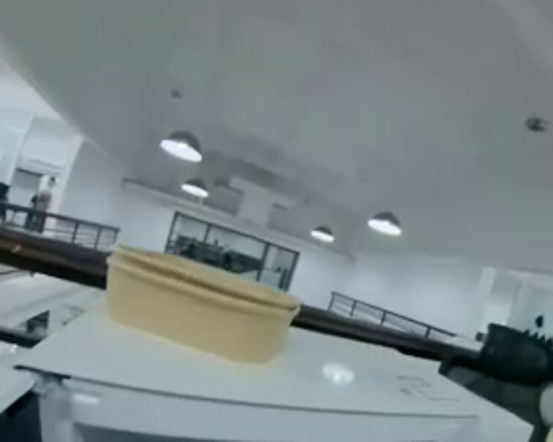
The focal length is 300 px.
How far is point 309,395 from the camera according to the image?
18.6 cm

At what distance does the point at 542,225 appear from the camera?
2846mm

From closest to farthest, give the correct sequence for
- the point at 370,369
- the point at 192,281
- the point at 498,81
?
1. the point at 192,281
2. the point at 370,369
3. the point at 498,81

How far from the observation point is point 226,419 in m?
0.157

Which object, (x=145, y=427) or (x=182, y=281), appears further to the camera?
(x=182, y=281)

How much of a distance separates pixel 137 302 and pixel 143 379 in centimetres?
8.6

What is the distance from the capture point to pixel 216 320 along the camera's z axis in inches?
8.77

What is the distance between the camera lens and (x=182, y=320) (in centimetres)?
22.5

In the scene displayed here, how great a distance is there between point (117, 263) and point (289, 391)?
17.0cm

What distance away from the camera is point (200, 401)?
0.510 ft

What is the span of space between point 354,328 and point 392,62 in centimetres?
283.9

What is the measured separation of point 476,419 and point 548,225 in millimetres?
4000

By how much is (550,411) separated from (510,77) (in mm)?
3185

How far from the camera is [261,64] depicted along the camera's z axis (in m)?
3.336

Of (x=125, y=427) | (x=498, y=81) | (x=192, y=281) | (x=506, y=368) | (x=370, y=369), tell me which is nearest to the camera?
(x=125, y=427)

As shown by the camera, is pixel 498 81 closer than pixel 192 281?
No

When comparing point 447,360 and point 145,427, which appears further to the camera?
point 447,360

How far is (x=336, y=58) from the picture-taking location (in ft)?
9.681

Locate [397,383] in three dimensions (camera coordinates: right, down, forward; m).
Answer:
(0.116, 0.161, 0.251)

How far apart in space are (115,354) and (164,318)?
5.1 centimetres

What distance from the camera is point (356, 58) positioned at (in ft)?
9.395

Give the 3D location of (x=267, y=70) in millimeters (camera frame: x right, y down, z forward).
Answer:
(-161, -1608, 3392)

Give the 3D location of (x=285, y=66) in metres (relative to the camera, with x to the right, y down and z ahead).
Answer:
(0.016, -1.607, 3.265)
